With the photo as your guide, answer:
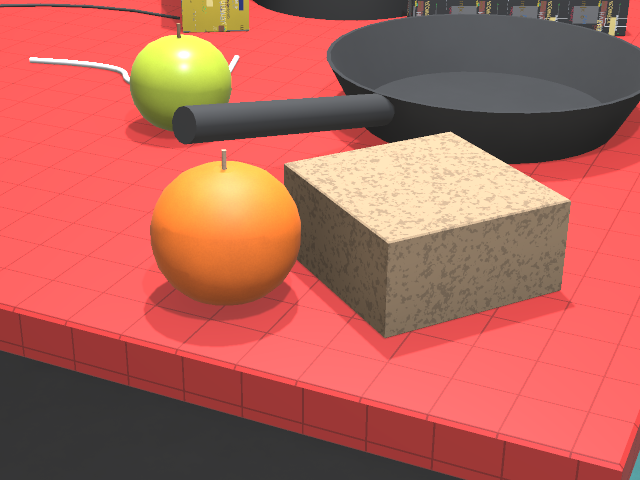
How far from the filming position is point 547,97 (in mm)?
907

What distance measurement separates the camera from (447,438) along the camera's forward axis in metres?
0.526

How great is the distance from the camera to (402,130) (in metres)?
0.801

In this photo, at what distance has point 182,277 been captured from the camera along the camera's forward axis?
23.08 inches

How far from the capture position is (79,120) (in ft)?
2.829

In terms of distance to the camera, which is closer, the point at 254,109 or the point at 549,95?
the point at 254,109

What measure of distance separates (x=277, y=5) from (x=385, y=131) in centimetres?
35.9

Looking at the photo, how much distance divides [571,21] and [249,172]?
564 mm

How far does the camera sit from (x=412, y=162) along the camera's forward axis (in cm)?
65.3

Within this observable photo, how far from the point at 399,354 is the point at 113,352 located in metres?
0.144

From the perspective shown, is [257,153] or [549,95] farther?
[549,95]

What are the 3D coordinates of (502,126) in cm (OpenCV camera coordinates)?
(11.9, -7.4, 76.4)

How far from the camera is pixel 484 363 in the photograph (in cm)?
56.7

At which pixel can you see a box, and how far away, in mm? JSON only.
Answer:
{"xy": [427, 231], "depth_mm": 574}

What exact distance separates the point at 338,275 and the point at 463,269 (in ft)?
0.222

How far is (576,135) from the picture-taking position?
786mm

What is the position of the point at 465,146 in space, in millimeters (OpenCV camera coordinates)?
(84, -54, 676)

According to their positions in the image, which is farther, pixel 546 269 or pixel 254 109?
pixel 254 109
